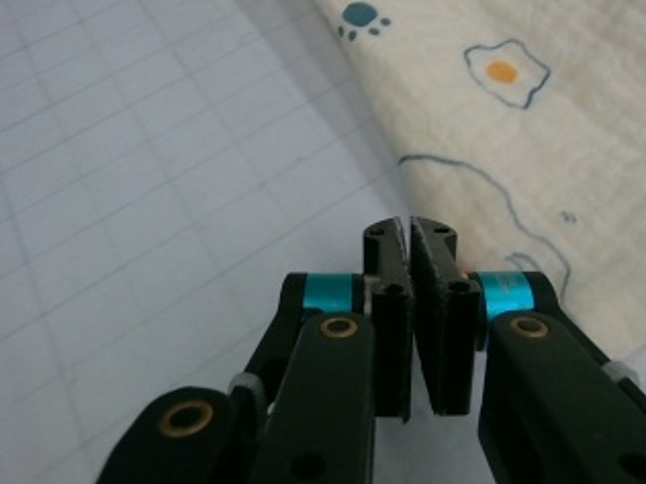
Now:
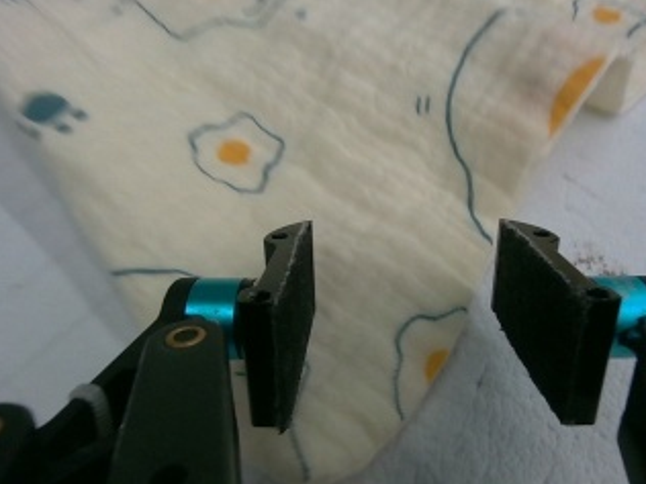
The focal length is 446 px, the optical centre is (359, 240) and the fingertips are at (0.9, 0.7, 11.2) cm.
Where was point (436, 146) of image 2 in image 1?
out of view
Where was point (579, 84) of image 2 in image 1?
out of view
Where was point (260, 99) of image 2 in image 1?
[535, 27]
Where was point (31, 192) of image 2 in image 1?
[320, 83]
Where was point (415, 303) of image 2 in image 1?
out of view
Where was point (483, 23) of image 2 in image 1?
out of view
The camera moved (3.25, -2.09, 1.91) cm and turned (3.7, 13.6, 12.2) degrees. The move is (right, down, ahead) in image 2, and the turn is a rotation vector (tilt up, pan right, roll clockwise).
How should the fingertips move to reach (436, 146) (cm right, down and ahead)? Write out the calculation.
In image 1: out of view, so can't triangulate
Estimated depth: about 11.8 cm
Right of the camera = (x - centre x) * depth / focal length = (436 - 359) * 11.8 / 446 = 2.0 cm
Down from the camera = (y - centre y) * depth / focal length = (146 - 240) * 11.8 / 446 = -2.5 cm
From the fingertips = (right, down, depth) - fingertips = (2.0, -2.5, 11.8) - (0.9, 0.7, 11.2) = (1.1, -3.2, 0.6) cm
Would closing now pinch that exact spot? no
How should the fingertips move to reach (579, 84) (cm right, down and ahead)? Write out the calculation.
In image 1: out of view, so can't triangulate
Estimated depth: about 13.8 cm
Right of the camera = (x - centre x) * depth / focal length = (579 - 359) * 13.8 / 446 = 6.8 cm
Down from the camera = (y - centre y) * depth / focal length = (84 - 240) * 13.8 / 446 = -4.8 cm
From the fingertips = (right, down, depth) - fingertips = (6.8, -4.8, 13.8) - (0.9, 0.7, 11.2) = (5.9, -5.5, 2.6) cm
Would closing now pinch that exact spot? no
